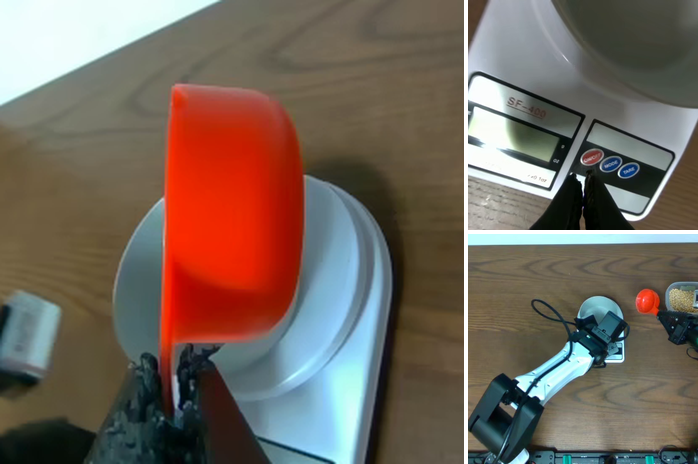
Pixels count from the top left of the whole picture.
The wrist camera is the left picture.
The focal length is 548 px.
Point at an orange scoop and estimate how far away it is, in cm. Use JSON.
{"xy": [232, 215], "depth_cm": 9.1}
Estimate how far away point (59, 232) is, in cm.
61.5
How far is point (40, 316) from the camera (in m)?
0.258
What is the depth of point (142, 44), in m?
0.668
